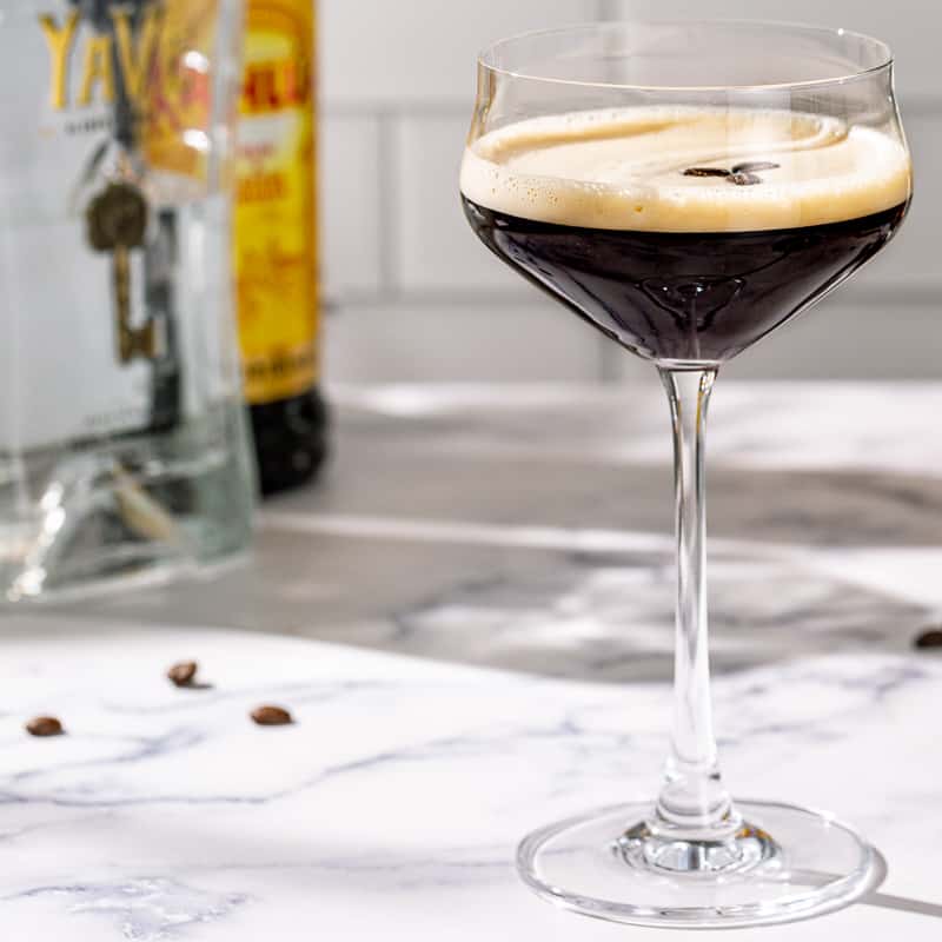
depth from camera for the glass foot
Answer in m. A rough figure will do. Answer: 0.67
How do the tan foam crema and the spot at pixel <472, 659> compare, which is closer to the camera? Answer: tan foam crema
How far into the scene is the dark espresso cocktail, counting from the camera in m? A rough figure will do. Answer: 0.62
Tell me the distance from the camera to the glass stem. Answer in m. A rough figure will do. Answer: 0.67
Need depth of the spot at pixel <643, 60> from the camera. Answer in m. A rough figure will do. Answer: 0.69
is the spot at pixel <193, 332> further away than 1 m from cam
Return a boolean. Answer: false
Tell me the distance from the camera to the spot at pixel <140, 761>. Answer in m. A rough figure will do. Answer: 0.73
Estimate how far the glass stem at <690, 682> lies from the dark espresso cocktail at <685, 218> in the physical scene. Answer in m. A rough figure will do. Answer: 0.10
